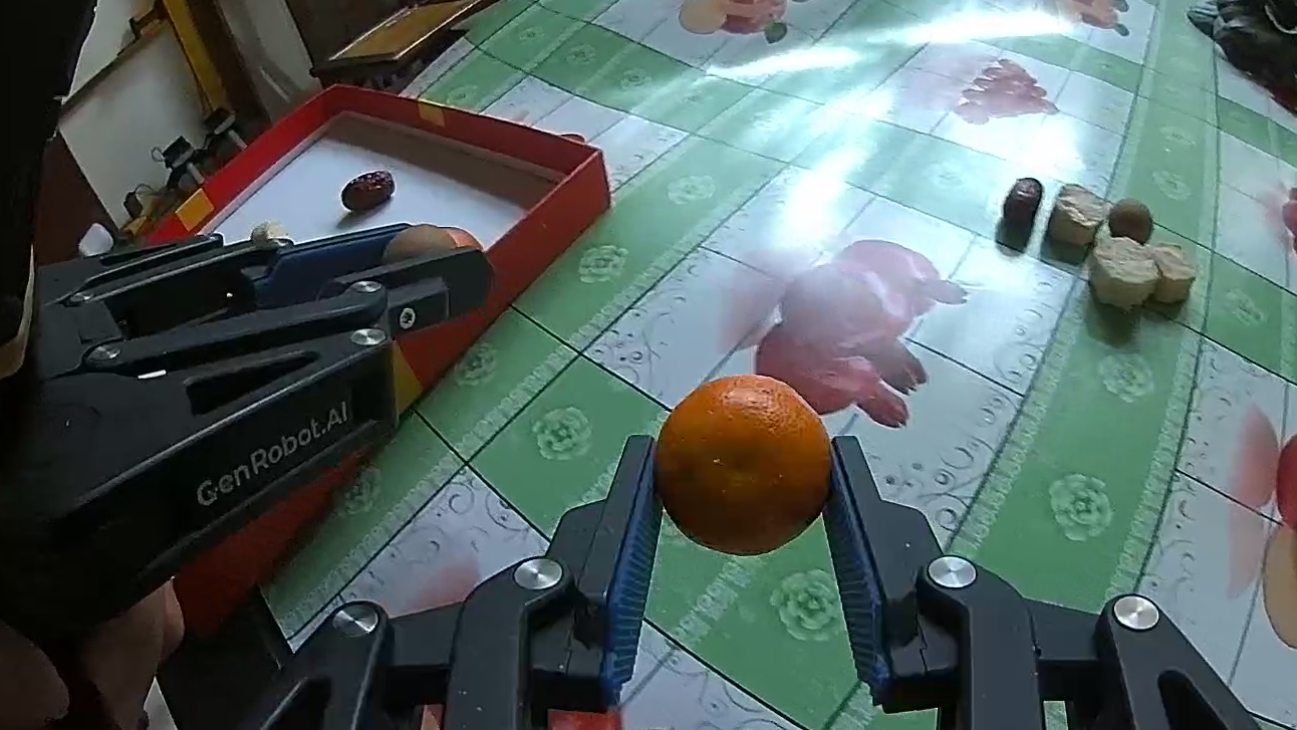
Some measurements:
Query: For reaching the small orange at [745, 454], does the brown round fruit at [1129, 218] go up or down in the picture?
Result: down
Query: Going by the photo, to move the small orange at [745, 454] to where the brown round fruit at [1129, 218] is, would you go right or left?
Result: right
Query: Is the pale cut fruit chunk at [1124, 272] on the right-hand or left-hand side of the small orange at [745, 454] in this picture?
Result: right
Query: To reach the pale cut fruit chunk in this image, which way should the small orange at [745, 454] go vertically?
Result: up
